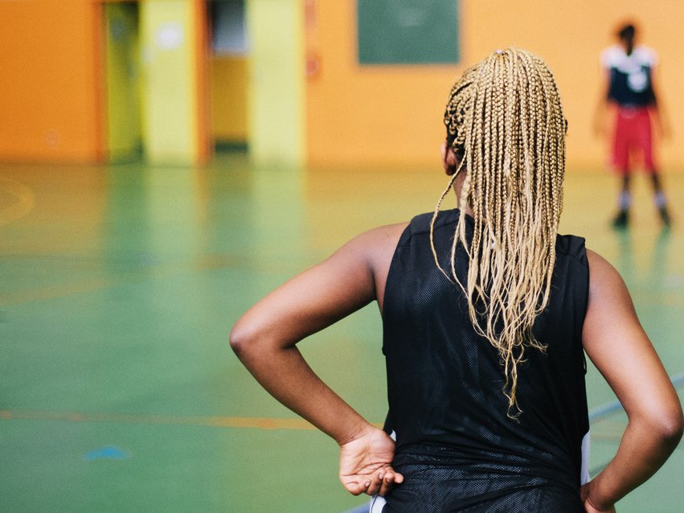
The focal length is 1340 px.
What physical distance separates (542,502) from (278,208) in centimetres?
1117

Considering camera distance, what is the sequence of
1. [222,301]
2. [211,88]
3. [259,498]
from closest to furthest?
[259,498]
[222,301]
[211,88]

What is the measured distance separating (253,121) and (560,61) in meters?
4.85

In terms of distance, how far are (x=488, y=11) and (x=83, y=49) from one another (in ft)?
21.1

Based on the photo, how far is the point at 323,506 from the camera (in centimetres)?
397

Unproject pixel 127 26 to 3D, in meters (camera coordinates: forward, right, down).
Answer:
(21.23, -3.27, -3.55)

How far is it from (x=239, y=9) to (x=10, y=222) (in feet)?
46.1

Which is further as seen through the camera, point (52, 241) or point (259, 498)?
point (52, 241)

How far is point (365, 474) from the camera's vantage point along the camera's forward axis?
83.2 inches

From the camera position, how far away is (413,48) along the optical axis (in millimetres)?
18889

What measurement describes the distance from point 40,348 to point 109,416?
142 cm

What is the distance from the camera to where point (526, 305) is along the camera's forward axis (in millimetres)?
2005

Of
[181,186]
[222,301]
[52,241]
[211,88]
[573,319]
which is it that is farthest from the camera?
[211,88]

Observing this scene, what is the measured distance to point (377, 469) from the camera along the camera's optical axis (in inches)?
83.3

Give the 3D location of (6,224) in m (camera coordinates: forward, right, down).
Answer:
(11.87, -2.84, -0.27)

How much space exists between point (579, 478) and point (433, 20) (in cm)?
1690

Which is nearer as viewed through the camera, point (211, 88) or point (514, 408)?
point (514, 408)

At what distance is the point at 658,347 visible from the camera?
6123mm

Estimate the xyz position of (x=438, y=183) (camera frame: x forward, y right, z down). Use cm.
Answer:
(1630, 117, -88)

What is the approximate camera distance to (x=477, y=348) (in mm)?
2068

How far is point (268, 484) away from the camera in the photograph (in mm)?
4216

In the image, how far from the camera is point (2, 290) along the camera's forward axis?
8.20m

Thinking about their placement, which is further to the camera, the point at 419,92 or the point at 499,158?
the point at 419,92
